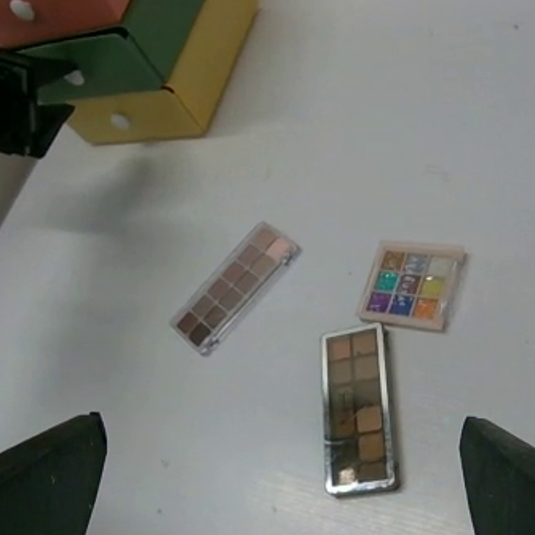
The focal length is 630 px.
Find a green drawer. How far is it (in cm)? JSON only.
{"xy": [123, 58], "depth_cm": 59.7}
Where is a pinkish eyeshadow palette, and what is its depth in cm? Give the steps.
Pixel: (414, 277)
Edges: (370, 277), (454, 290)
Size in the image = √((454 - 370)² + (290 - 277)²) = 85 px
Physical size ≈ 6.9 cm
Depth = focal length · physical size / size in the image = 630 · 6.9 / 85 = 51.1 cm
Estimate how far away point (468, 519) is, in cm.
40.8
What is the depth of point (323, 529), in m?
0.446
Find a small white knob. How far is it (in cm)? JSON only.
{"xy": [21, 7], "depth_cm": 57.1}
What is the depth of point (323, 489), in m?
0.459
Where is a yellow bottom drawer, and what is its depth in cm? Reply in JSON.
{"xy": [178, 110], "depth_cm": 65.1}
